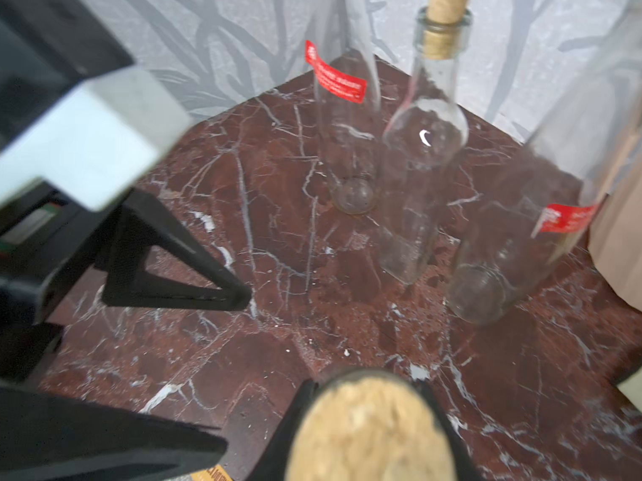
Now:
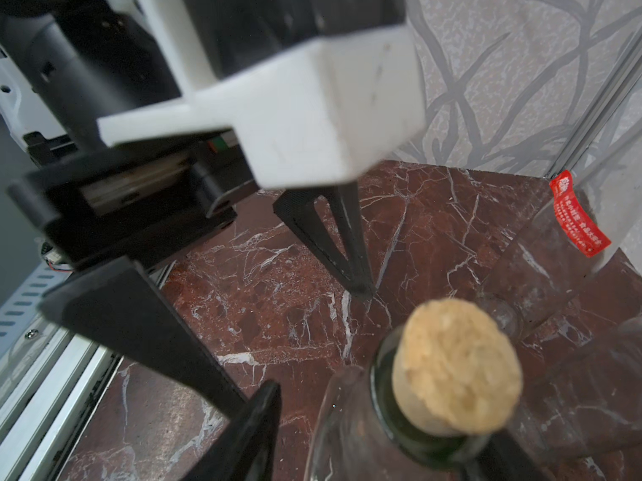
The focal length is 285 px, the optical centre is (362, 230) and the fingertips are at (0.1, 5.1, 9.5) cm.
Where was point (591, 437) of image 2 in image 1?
[427, 221]
